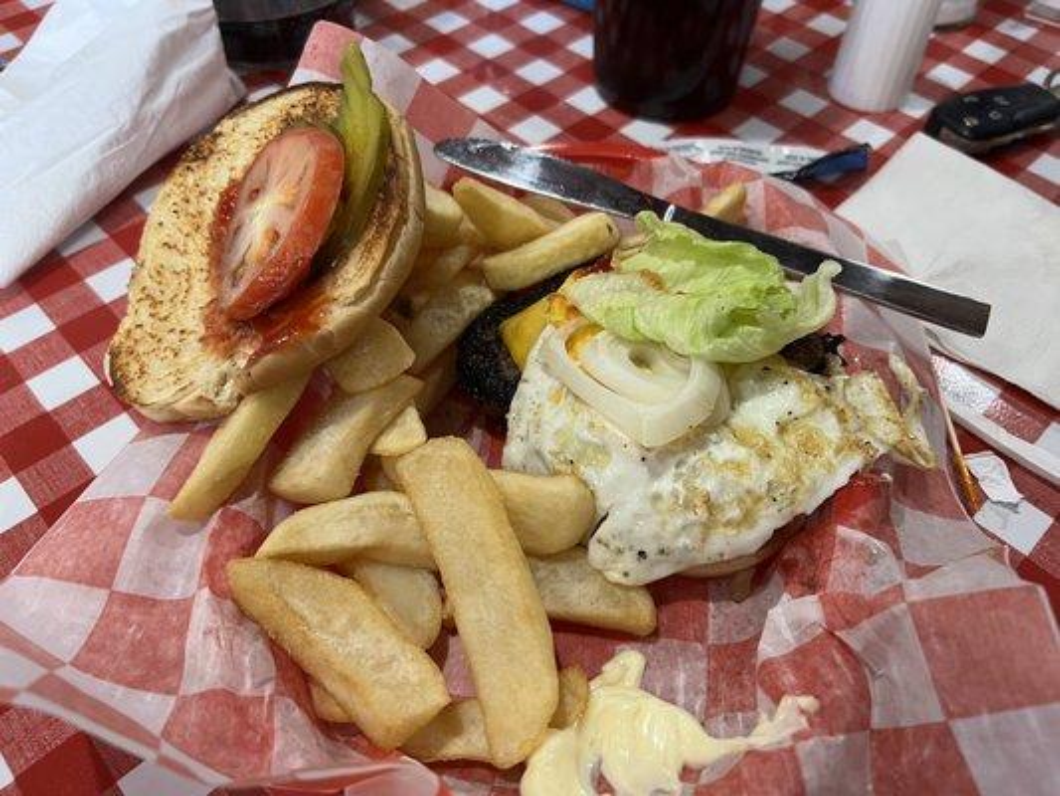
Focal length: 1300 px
### Before the grasp: does the french fry seen at x=488, y=594 fit within a 1 cm grip aperture? Yes or no?
no

### How long is the serrated knife seen at x=637, y=201 in actual size?
20.3 cm

### Next: overall length of the fried egg seen at x=714, y=464.
12.1 cm

